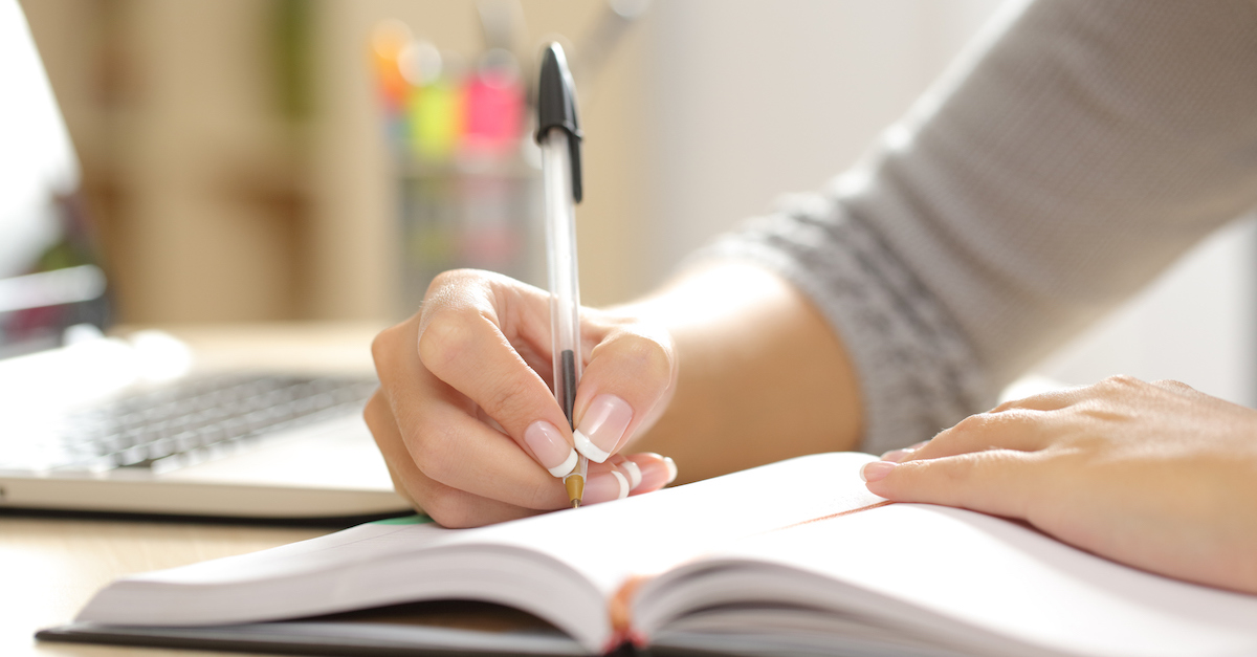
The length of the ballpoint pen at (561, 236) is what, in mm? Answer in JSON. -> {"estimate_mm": 144}
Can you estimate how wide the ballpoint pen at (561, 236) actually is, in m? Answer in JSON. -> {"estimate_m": 0.008}
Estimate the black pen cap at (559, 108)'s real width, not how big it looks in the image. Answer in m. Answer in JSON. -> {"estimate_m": 0.012}
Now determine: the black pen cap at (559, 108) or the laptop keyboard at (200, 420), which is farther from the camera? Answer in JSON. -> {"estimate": "laptop keyboard"}
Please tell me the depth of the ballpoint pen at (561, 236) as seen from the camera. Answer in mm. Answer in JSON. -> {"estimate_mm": 402}
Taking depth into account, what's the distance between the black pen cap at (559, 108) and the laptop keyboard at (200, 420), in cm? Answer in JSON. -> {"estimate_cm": 24.3}
